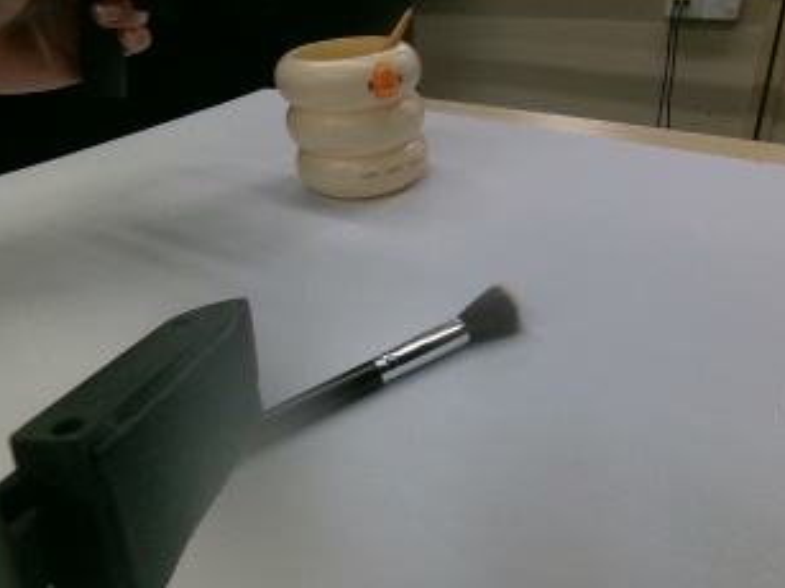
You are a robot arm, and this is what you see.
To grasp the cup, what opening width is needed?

3.8 in

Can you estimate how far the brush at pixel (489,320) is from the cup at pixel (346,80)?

7.8 in

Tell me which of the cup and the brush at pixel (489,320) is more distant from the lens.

the cup

